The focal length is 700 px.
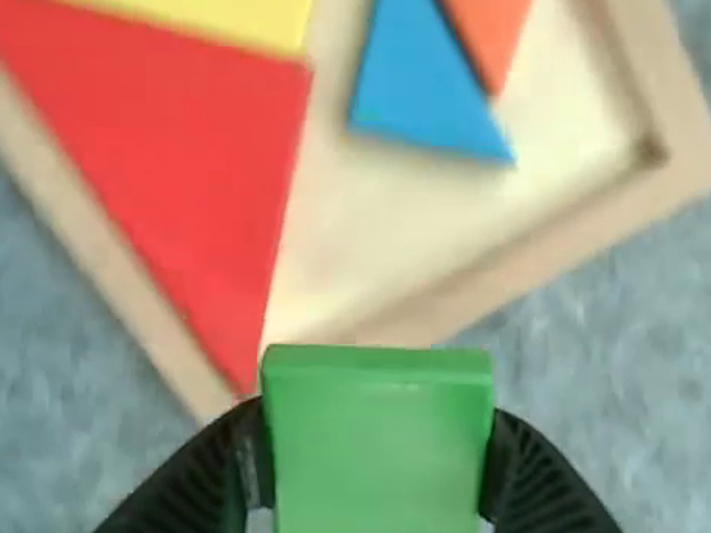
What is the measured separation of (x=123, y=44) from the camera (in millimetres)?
131

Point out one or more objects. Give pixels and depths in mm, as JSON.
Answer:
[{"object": "red triangle", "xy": [157, 155], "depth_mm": 137}, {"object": "tray floor", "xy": [480, 219], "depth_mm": 147}, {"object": "blue triangle", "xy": [419, 78], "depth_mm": 132}]

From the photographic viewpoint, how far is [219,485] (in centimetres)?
9.9

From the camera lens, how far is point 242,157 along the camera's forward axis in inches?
5.38

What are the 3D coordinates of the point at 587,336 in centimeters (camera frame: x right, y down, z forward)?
(5.3, 1.6, 15.6)

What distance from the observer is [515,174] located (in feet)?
0.475

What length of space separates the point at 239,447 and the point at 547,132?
0.087m

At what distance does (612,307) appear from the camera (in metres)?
0.155

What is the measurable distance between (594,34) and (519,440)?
80mm

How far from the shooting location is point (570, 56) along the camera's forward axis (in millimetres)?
139

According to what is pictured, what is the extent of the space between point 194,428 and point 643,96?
12.0cm

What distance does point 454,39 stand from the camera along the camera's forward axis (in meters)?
0.131

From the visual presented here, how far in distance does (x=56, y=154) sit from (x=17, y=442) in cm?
7.0

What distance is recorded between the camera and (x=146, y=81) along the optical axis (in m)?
0.133

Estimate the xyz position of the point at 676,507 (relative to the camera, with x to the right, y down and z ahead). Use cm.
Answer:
(7.9, 5.9, 16.8)

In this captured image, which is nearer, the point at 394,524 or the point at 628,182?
the point at 394,524

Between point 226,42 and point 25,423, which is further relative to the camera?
point 25,423
